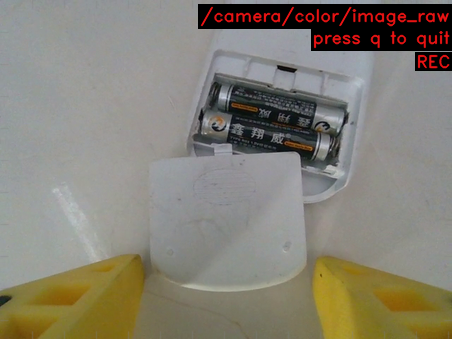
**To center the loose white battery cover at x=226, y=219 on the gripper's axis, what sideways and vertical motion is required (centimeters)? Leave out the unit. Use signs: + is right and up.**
-0.1, +2.3

